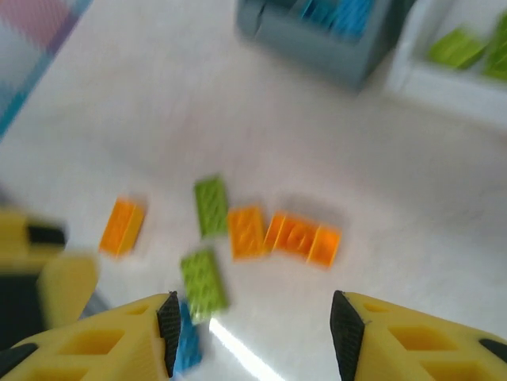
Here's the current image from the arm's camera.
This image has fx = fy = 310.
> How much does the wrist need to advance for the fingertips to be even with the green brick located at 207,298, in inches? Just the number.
6.1
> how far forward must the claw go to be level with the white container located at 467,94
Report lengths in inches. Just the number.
7.2
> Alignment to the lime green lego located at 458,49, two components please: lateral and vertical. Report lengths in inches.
right: 7.0, then up: 2.5
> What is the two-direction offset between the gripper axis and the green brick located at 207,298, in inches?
left: 1.7, then down: 5.9
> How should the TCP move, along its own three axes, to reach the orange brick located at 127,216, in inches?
left: 5.6, then down: 4.3, then forward: 9.3
